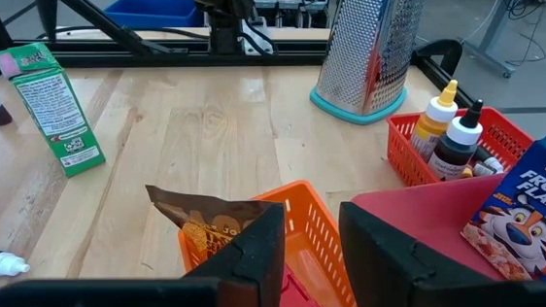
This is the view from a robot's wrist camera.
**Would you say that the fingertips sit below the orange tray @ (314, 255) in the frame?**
No.

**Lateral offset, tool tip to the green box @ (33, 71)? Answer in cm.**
Should be 23.1 cm to the left.

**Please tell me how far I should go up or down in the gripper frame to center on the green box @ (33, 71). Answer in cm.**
The up/down move of the end effector in its own frame that lines it up with the green box @ (33, 71) is 3.3 cm up.

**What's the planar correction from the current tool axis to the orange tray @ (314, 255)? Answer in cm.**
Move 1.9 cm to the right and 12.3 cm down.

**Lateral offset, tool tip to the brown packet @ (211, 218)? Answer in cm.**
Should be 5.1 cm to the left.

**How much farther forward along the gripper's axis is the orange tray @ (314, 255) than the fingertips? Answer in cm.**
That'd be 13.9 cm.

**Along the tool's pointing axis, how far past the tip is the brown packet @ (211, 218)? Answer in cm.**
6.6 cm along the approach axis.

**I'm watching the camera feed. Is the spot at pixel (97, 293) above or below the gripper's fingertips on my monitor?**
In the image, the spot at pixel (97, 293) is below the gripper's fingertips.

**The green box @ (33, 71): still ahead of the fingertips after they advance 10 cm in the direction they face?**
yes

